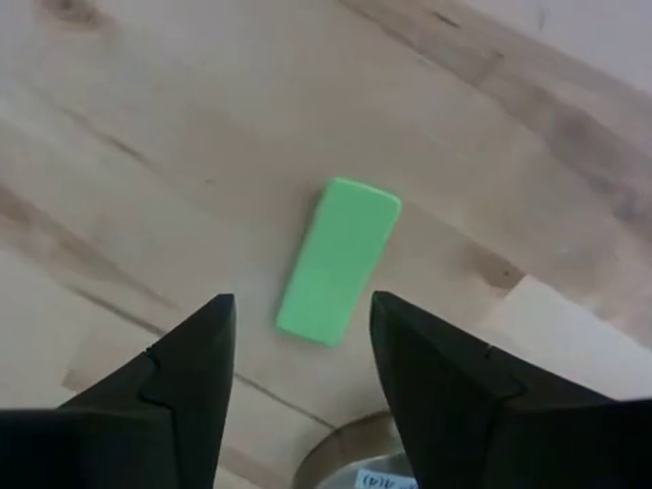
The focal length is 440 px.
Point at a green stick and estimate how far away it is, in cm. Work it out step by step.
Position in the image: (338, 261)
Edge pixels: (306, 338), (367, 185)
Apparent size = sqrt((367 - 306)^2 + (338 - 185)^2) = 165 px
Actual size ≈ 5.2 cm
Depth = focal length * actual size / apparent size = 440 * 5.2 / 165 = 13.9 cm
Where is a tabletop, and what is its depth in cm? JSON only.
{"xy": [41, 177], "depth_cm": 14.1}
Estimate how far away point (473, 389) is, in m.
0.064
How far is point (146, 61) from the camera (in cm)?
12.4
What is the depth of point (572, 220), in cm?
12.7
